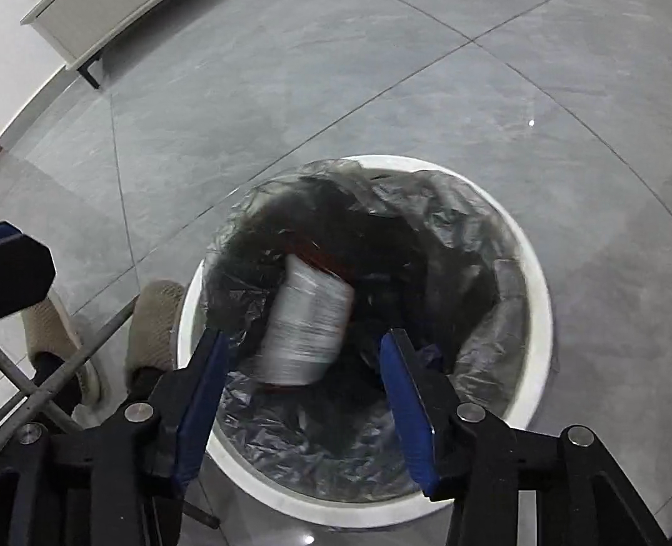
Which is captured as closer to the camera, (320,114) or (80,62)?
(320,114)

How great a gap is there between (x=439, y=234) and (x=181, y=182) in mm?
610

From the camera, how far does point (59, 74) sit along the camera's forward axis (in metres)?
1.124

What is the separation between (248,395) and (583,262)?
0.425 metres

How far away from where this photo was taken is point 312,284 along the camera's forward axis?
293 mm

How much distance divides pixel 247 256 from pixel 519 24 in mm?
719

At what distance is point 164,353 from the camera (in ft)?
1.569

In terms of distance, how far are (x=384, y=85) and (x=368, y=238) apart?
1.556 feet

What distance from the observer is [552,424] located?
37.4cm

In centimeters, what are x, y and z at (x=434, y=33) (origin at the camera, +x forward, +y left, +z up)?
(64.3, -20.7, 46.7)

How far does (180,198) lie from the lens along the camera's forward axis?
67.8 centimetres

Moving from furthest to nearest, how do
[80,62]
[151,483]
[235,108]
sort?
[80,62] → [235,108] → [151,483]

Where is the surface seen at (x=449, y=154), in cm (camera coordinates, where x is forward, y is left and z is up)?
(53.7, -17.1, 17.1)

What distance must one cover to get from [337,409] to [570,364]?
304 mm

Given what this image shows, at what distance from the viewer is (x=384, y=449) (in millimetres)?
199

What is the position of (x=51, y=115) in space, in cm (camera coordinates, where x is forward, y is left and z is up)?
(113.1, 112.5, 60.8)

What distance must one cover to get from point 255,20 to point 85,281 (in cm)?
78.7

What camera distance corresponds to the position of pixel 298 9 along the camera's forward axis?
816 mm

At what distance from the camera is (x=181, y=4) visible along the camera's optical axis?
107.0 centimetres

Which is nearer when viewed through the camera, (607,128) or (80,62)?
(607,128)

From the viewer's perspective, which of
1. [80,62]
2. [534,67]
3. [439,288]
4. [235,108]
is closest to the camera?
[439,288]

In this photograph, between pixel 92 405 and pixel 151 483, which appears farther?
pixel 92 405

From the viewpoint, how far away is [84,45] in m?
0.905
